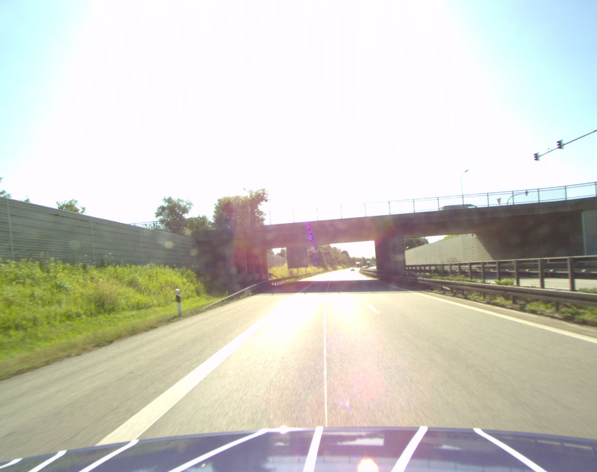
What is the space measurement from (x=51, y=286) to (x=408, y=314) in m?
13.4

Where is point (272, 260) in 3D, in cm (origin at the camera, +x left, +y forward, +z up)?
(480, 6094, -495)

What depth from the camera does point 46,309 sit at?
421 inches

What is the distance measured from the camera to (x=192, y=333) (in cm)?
834

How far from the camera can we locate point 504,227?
3731cm

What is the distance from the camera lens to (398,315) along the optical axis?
10.1 meters

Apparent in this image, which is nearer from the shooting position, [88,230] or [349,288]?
[88,230]

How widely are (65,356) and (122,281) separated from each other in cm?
1065

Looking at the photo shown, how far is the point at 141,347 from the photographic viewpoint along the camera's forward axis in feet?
22.7

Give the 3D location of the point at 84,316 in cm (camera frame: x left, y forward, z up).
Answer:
(766, 1142, -297)

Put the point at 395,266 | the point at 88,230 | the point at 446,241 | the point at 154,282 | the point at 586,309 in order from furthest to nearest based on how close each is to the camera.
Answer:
the point at 446,241, the point at 395,266, the point at 154,282, the point at 88,230, the point at 586,309

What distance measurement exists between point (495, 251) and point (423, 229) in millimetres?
15596

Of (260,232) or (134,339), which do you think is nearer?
(134,339)

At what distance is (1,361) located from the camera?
276 inches

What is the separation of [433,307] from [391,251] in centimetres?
2102

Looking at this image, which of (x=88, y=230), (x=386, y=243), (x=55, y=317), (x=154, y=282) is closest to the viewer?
(x=55, y=317)

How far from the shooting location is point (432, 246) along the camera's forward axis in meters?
70.1

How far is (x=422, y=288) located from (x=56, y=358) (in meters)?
18.9

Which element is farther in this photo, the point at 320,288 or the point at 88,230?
the point at 320,288

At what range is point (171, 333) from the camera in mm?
8457

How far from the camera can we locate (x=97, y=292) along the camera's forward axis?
13.2 m

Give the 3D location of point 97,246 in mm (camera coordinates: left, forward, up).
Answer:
(10463, 17060, -657)

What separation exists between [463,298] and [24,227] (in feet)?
62.1
